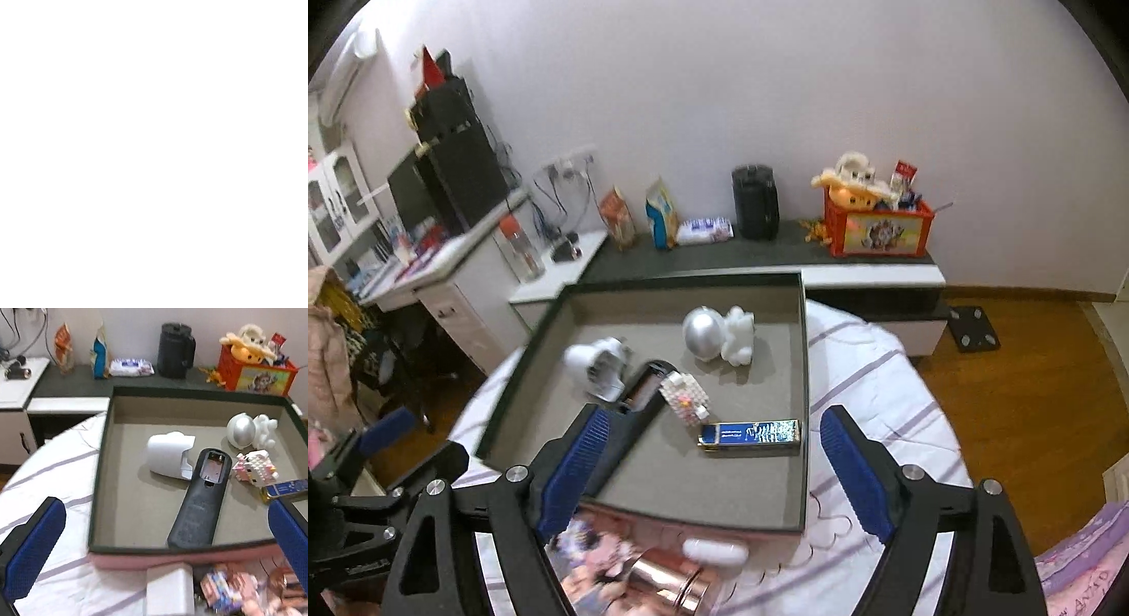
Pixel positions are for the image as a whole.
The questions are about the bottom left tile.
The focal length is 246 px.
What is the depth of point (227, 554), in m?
0.194
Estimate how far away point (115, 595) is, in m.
0.187
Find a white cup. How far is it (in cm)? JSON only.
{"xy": [168, 455], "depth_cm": 27.3}
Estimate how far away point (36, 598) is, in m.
0.167
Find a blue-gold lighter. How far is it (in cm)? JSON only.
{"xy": [287, 489], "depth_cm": 27.8}
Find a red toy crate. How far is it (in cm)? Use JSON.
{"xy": [256, 373], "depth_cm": 97.7}
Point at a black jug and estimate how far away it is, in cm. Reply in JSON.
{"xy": [175, 350], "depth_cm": 98.1}
